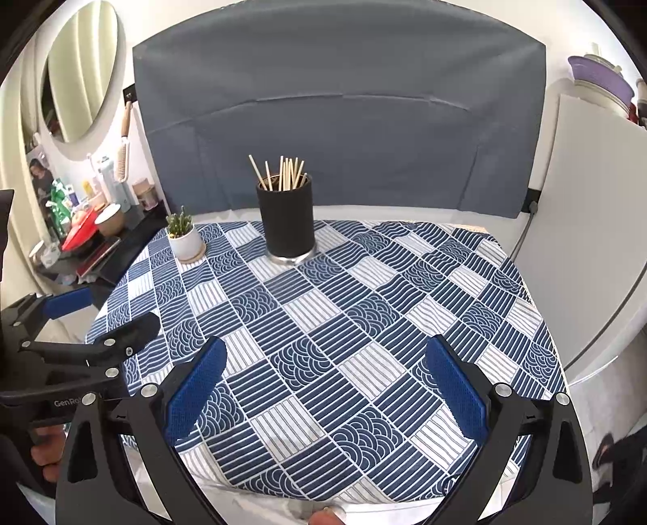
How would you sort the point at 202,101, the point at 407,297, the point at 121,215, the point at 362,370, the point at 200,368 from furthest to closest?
the point at 121,215 > the point at 202,101 > the point at 407,297 > the point at 362,370 > the point at 200,368

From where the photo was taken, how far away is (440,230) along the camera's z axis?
0.577 metres

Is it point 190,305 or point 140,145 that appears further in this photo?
point 140,145

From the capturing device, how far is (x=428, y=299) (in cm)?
42.4

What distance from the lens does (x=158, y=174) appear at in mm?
627

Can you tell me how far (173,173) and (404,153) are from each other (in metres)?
0.670

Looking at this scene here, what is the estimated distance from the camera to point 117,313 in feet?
1.372

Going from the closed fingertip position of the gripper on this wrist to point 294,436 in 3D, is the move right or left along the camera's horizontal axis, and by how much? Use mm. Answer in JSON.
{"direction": "left", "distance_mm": 35}

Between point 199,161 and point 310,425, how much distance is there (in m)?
0.691

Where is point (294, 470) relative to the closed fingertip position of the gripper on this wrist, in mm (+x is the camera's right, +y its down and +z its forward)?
(-34, 211, 100)

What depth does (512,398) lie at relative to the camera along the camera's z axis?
5.9 centimetres

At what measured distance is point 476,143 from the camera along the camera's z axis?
50.8 cm

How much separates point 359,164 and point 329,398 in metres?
0.537

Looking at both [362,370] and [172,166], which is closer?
[362,370]

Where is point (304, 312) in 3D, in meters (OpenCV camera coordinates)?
(-0.030, 0.075, 0.423)

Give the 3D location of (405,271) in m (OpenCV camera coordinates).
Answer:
(0.171, 0.006, 0.488)

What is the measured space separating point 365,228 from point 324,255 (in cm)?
14.1

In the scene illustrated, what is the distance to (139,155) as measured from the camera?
1.895 ft

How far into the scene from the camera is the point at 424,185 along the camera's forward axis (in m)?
0.615

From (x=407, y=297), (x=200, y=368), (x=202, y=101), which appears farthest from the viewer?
(x=202, y=101)

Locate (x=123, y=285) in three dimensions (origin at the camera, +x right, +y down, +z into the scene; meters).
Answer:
(-0.507, 0.043, 0.487)

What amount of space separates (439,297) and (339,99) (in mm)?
487

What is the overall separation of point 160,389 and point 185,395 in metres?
0.010

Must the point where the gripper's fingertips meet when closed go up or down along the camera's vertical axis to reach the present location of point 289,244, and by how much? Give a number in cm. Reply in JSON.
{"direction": "up", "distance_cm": 8.6}

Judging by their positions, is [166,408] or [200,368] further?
[200,368]

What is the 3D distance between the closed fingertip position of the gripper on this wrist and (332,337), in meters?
0.263

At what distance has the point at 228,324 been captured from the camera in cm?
40.5
